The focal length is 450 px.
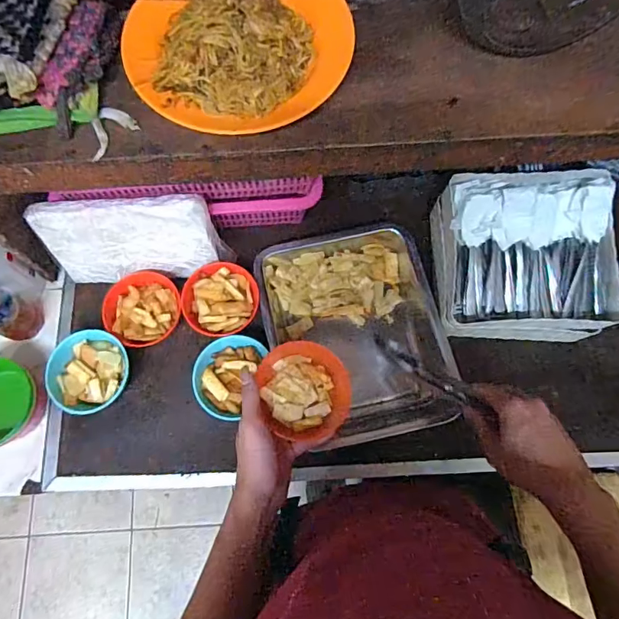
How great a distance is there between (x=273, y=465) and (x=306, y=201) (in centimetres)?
36.9

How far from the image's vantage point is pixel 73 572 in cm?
127.4

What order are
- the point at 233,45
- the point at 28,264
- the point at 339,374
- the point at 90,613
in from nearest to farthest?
the point at 233,45 < the point at 339,374 < the point at 28,264 < the point at 90,613

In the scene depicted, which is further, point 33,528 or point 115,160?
point 33,528

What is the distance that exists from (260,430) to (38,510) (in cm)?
114.8

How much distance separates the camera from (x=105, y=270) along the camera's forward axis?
25.91 inches

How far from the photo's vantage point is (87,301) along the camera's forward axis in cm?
68.6

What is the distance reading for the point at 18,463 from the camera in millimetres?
617

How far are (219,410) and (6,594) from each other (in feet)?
3.884

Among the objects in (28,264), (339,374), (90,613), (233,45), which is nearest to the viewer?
(233,45)

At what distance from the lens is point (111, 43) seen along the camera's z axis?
0.419 meters

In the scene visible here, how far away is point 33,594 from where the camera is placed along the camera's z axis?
49.48 inches

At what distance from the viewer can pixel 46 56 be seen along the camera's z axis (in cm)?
37.6

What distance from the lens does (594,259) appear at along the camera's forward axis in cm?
63.4

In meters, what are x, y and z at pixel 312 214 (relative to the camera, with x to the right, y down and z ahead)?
(0.003, -0.158, 0.750)

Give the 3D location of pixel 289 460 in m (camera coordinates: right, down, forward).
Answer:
(-0.025, 0.179, 0.544)

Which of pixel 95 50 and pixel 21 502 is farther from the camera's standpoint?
pixel 21 502

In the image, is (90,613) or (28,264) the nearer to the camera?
(28,264)

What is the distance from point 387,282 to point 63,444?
0.524 meters

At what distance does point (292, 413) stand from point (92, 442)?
298mm

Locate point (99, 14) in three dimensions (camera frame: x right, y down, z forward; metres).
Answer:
(-0.197, -0.276, 0.409)

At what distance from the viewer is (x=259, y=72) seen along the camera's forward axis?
391mm

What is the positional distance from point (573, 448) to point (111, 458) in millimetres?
565
